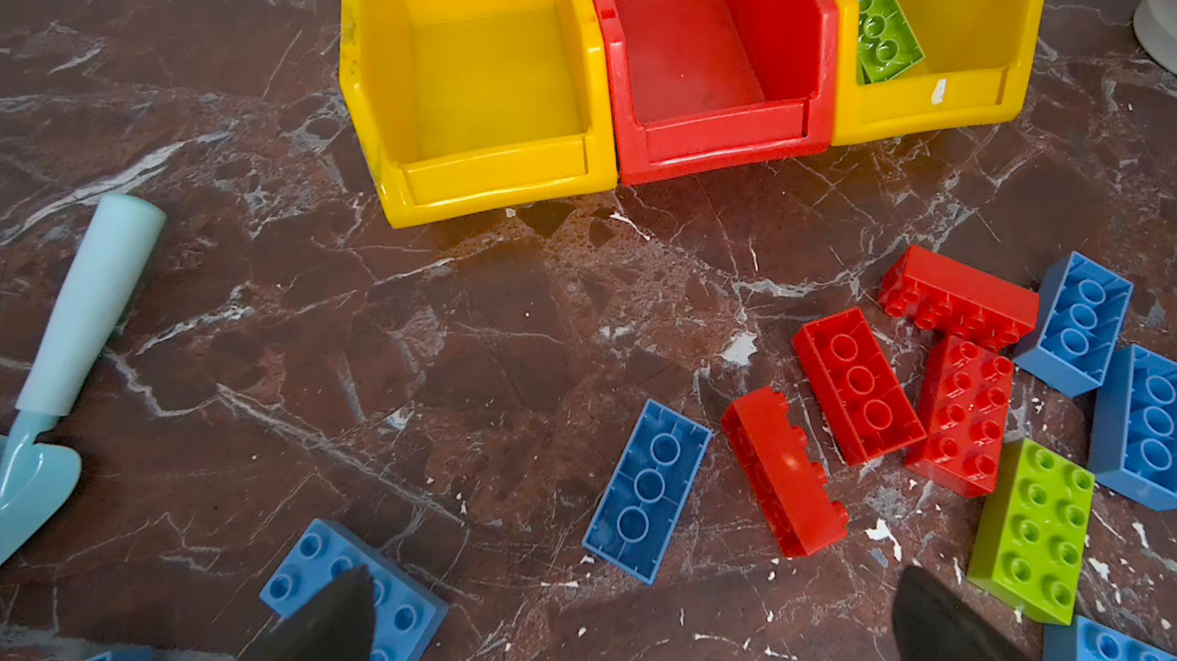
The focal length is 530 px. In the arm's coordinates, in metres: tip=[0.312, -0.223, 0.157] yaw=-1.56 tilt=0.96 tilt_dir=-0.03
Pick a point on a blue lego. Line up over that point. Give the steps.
Blue lego: at (647, 490)
Where the gripper would land: (614, 596)
Error right in the image ≈ 0.013 m
Error up in the image ≈ 0.039 m
Image right, in the arm's axes = (cos(yaw), sin(yaw)) = (cos(-1.56), sin(-1.56)) = (0.011, -1.000)
Image up, in the arm's axes = (-sin(yaw), cos(yaw)) = (1.000, 0.011)
Move = error right × image right + error up × image up = 0.013 × (0.011, -1.000) + 0.039 × (1.000, 0.011) = (0.039, -0.013) m
Target = tip + move = (0.312, -0.223) + (0.039, -0.013) = (0.351, -0.236) m
Distance to move = √(0.039² + (-0.013)²) = 0.041 m
Lined up before moving (within 0.02 m)? 0.041 ≥ 0.02, so no
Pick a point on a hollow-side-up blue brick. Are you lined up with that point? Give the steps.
Hollow-side-up blue brick: at (1064, 354)
Where the gripper would land: (614, 596)
Error right in the image ≈ 0.219 m
Error up in the image ≈ 0.098 m
Image right, in the arm's axes = (cos(yaw), sin(yaw)) = (cos(-1.56), sin(-1.56)) = (0.011, -1.000)
Image up, in the arm's axes = (-sin(yaw), cos(yaw)) = (1.000, 0.011)
Move = error right × image right + error up × image up = 0.219 × (0.011, -1.000) + 0.098 × (1.000, 0.011) = (0.100, -0.218) m
Target = tip + move = (0.312, -0.223) + (0.100, -0.218) = (0.412, -0.441) m
Distance to move = √(0.100² + (-0.218)²) = 0.240 m
Lined up (within 0.02 m)? 0.240 ≥ 0.02, so no
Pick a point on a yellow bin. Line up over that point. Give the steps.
Yellow bin: at (471, 45)
Where the gripper would land: (614, 596)
Error right in the image ≈ -0.100 m
Error up in the image ≈ 0.308 m
Image right, in the arm's axes = (cos(yaw), sin(yaw)) = (cos(-1.56), sin(-1.56)) = (0.011, -1.000)
Image up, in the arm's axes = (-sin(yaw), cos(yaw)) = (1.000, 0.011)
Move = error right × image right + error up × image up = -0.100 × (0.011, -1.000) + 0.308 × (1.000, 0.011) = (0.307, 0.103) m
Target = tip + move = (0.312, -0.223) + (0.307, 0.103) = (0.619, -0.120) m
Distance to move = √(0.307² + 0.103²) = 0.324 m
Lined up before moving (within 0.02 m)? 0.324 ≥ 0.02, so no
